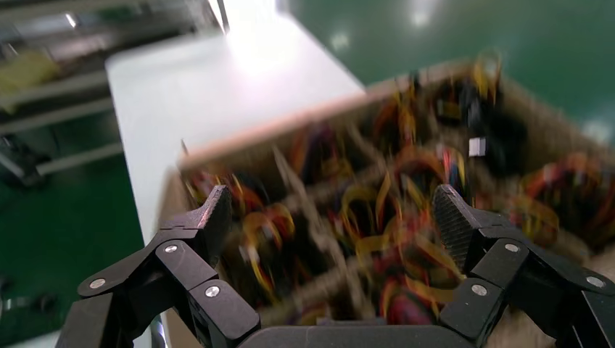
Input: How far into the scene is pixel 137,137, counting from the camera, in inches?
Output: About 26.2 inches.
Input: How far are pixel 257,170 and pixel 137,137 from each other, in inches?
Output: Best guess: 18.2 inches.
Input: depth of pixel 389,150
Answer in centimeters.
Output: The camera is 36.8 centimeters from pixel 389,150.
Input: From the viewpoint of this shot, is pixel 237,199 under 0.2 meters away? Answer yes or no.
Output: No
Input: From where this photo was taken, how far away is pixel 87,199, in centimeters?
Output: 145.5 centimeters from the camera.
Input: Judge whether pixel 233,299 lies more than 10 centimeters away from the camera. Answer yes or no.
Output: No
